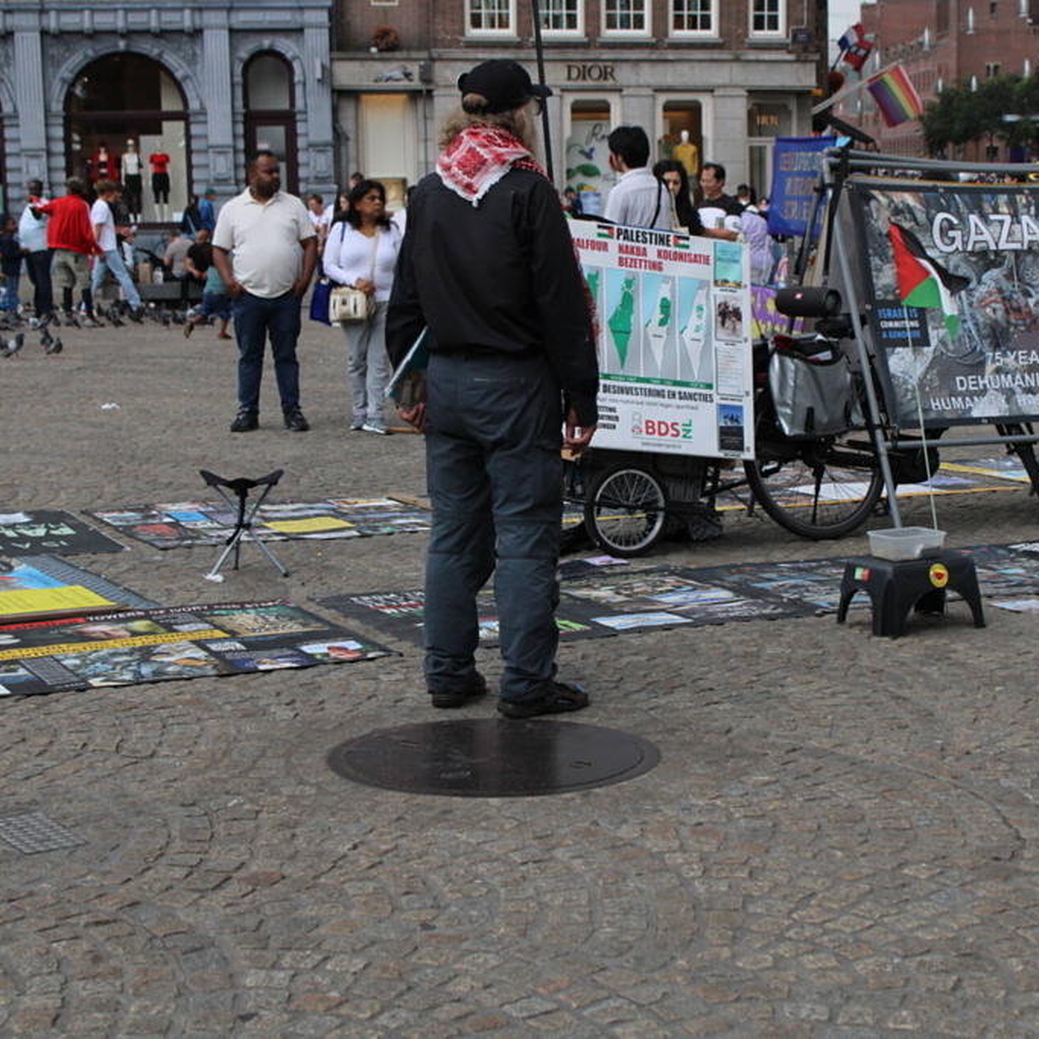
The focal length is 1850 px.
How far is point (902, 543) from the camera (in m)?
6.953
